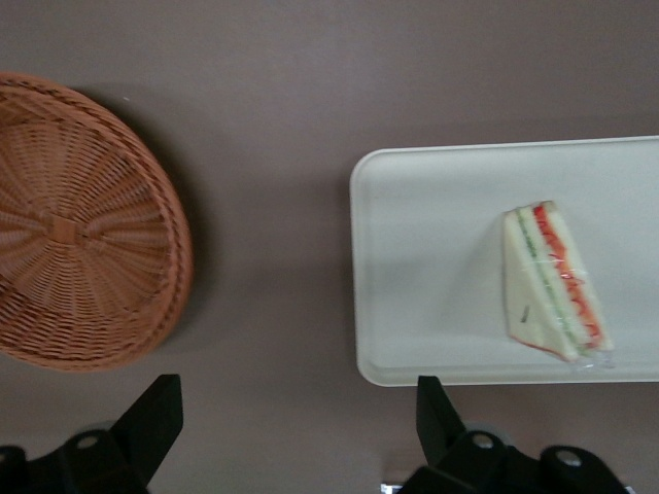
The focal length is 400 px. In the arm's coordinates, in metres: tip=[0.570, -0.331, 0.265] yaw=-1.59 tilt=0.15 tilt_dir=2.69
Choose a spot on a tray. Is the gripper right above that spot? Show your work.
Tray: pixel (428, 205)
Going straight down, the gripper lands at: (334, 228)
Offset right in the picture ≈ 0.095 m
Offset up in the picture ≈ 0.025 m
Picture right, in the arm's axes = (cos(yaw), sin(yaw)) = (cos(-1.59), sin(-1.59)) = (-0.019, -1.000)
Picture up, in the arm's axes = (-sin(yaw), cos(yaw)) = (1.000, -0.019)
Move = offset right × picture right + offset up × picture up = 0.095 × (-0.019, -1.000) + 0.025 × (1.000, -0.019) = (0.023, -0.095) m
Goal = tip + move = (0.570, -0.331) + (0.023, -0.095) = (0.593, -0.426) m
Distance to move = √(0.023² + (-0.095)²) = 0.098 m
Lined up (within 0.02 m)? 0.098 ≥ 0.02, so no
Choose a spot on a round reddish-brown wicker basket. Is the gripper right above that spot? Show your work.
Round reddish-brown wicker basket: pixel (97, 249)
Going straight down, the gripper lands at: (334, 228)
Offset right in the picture ≈ -0.252 m
Offset up in the picture ≈ -0.021 m
Picture right, in the arm's axes = (cos(yaw), sin(yaw)) = (cos(-1.59), sin(-1.59)) = (-0.019, -1.000)
Picture up, in the arm's axes = (-sin(yaw), cos(yaw)) = (1.000, -0.019)
Move = offset right × picture right + offset up × picture up = -0.252 × (-0.019, -1.000) + (-0.021) × (1.000, -0.019) = (-0.016, 0.252) m
Goal = tip + move = (0.570, -0.331) + (-0.016, 0.252) = (0.554, -0.079) m
Distance to move = √((-0.016)² + 0.252²) = 0.253 m
Lined up (within 0.02 m)? 0.253 ≥ 0.02, so no
